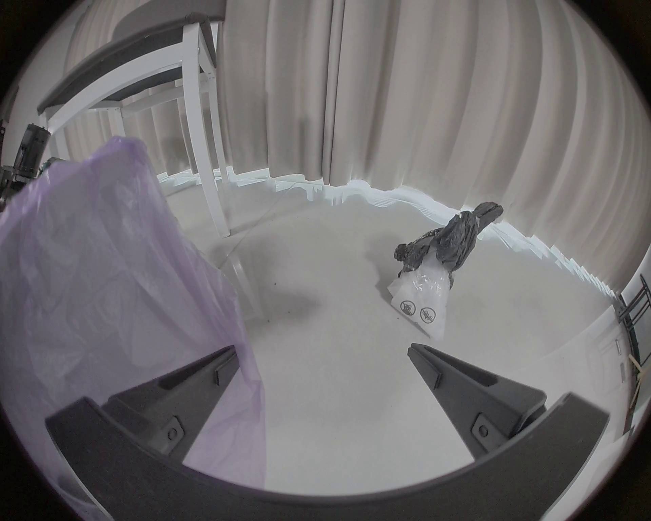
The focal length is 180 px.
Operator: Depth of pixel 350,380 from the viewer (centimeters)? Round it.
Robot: 19 centimeters
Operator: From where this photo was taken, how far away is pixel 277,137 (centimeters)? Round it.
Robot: 48 centimeters
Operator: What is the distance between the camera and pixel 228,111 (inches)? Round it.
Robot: 17 inches
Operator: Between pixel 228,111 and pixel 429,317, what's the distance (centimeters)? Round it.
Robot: 78 centimeters
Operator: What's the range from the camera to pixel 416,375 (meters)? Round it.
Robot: 0.19 meters
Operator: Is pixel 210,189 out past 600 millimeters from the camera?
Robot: No
